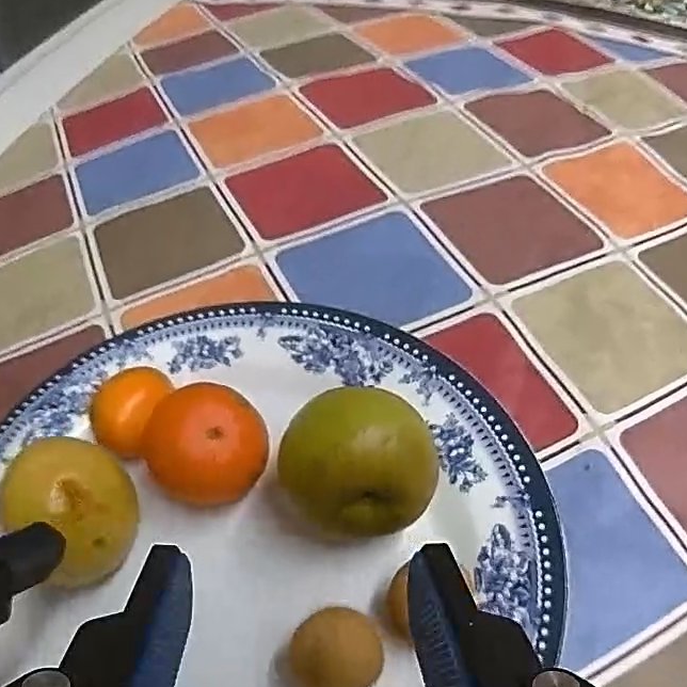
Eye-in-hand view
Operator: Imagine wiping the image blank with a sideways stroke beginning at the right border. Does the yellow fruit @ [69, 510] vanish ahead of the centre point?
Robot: no
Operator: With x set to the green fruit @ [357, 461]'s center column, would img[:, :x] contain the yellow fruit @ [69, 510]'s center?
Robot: yes
